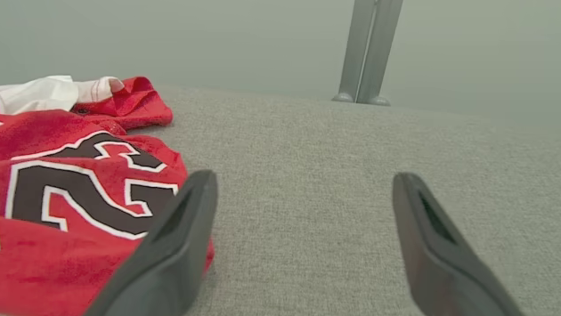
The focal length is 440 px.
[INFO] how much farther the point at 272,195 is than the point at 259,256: 46 mm.
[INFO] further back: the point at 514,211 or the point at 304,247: The point at 514,211.
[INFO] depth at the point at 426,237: 83 mm.
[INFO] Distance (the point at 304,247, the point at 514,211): 161 mm.
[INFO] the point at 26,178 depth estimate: 187 mm.
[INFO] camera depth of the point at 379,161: 344 mm.
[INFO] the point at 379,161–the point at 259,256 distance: 141 mm.
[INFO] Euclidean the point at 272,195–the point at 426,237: 218 mm.
